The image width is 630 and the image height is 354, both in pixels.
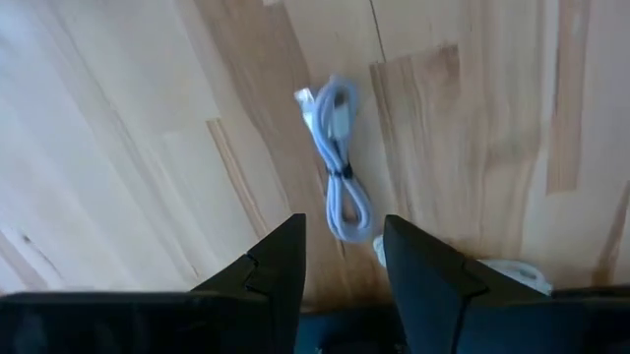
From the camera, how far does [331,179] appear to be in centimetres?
18.8

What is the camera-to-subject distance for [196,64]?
17.4 centimetres

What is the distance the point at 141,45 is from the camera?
17.3 cm

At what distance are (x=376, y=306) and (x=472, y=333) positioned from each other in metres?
0.198

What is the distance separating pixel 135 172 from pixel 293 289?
0.171 m

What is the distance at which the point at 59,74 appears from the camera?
0.185 metres

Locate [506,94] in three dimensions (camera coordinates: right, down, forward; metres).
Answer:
(0.099, -0.045, 0.166)

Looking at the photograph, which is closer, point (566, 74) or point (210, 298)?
point (210, 298)

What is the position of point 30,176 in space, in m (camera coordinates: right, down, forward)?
(-0.201, -0.003, 0.221)

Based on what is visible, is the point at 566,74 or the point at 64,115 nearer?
the point at 566,74

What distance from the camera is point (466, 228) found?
0.205 metres

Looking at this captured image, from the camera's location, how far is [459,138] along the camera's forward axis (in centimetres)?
17.8

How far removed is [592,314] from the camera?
3.5 cm

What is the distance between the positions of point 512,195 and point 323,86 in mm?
131

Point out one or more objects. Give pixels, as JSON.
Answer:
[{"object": "bundled white USB cable", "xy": [338, 163]}]

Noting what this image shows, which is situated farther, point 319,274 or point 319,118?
point 319,274

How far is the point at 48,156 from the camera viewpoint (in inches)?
8.34
